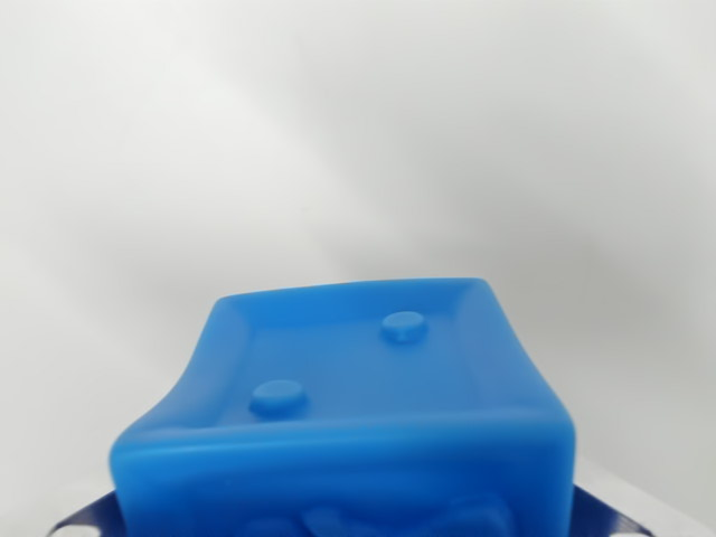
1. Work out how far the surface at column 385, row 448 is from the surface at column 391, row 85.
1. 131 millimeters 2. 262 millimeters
1
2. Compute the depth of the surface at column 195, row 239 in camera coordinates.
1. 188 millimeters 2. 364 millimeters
1
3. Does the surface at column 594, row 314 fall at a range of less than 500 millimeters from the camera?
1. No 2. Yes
2
